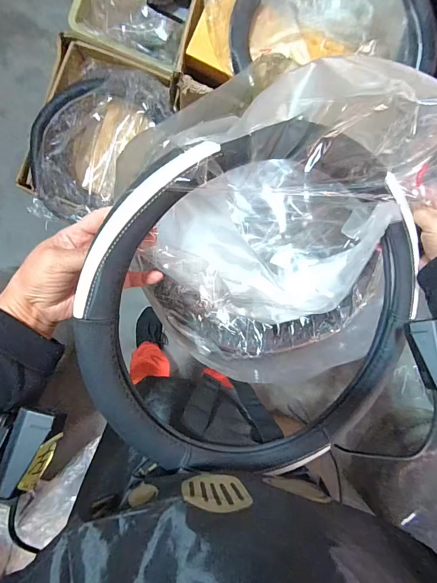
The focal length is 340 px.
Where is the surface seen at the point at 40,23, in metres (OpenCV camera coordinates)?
(-0.574, -0.865, 1.106)

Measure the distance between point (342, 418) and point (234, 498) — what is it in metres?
0.216

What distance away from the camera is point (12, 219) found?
1.127m

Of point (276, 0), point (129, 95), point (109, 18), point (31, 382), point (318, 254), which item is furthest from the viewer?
point (109, 18)

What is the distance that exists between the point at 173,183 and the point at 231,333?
299 millimetres

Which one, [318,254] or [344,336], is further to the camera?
[344,336]

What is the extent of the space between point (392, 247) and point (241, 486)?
0.293 meters

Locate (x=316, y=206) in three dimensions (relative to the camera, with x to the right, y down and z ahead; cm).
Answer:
(10.3, -9.0, 36.2)

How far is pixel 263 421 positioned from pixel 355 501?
1.782 ft

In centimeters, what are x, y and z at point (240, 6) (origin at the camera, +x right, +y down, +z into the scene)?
(3.7, -48.2, 58.0)

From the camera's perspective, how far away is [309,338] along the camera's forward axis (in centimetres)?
53.5

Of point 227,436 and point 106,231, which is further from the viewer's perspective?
point 227,436

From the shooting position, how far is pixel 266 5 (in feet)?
2.006

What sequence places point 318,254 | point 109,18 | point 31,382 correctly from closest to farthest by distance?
1. point 31,382
2. point 318,254
3. point 109,18

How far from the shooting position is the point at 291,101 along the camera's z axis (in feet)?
0.833

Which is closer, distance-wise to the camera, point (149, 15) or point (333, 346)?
point (333, 346)

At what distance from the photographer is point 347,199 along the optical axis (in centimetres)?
34.9

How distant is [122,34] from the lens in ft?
2.887

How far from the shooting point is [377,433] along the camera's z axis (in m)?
1.227

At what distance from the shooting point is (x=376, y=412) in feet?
4.064

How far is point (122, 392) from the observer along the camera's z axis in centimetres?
30.9

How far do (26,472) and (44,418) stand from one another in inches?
1.66

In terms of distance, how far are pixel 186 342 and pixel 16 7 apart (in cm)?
130.4
